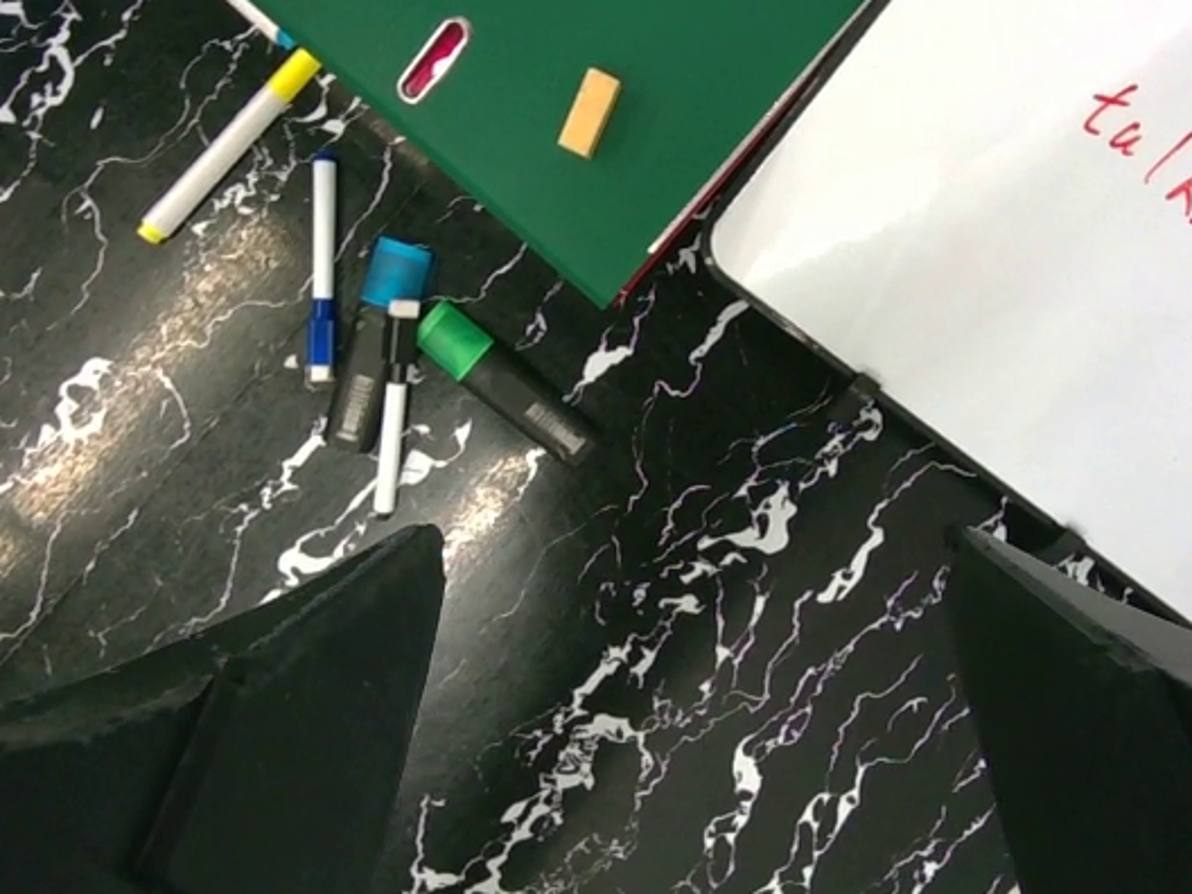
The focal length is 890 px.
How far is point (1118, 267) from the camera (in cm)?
39.4
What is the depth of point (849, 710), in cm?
49.8
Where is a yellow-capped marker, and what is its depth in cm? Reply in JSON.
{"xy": [224, 152], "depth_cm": 42.0}
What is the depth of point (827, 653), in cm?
49.3
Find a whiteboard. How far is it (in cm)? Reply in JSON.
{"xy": [1132, 292], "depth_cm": 39.9}
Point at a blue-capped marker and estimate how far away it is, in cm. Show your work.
Position in the image: (323, 168)
Edge pixels: (321, 152), (321, 382)
Size in pixels = 382 - 152 = 230 px
True size: about 11.2 cm
Depth = focal length * true size / size in pixels = 890 * 11.2 / 230 = 43.3 cm
